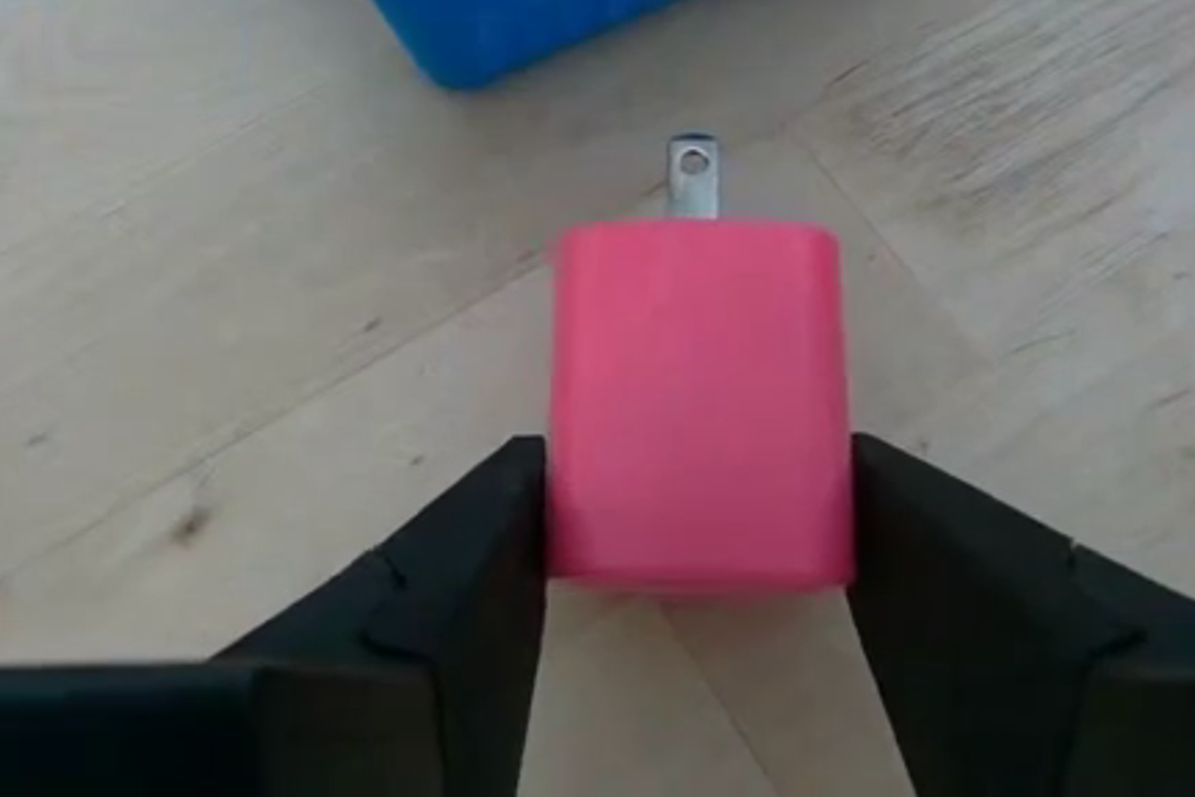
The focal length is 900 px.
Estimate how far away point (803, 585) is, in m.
0.086
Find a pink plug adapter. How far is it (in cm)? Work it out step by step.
Position in the image: (698, 402)
Edges: (553, 370), (844, 360)
Span in the image = √((844 − 553)² + (370 − 360)²) = 291 px
True span ≈ 3.0 cm
Depth = focal length × true span / span in the image = 900 × 3.0 / 291 = 9.3 cm
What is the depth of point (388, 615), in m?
0.064
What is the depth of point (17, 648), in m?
0.113
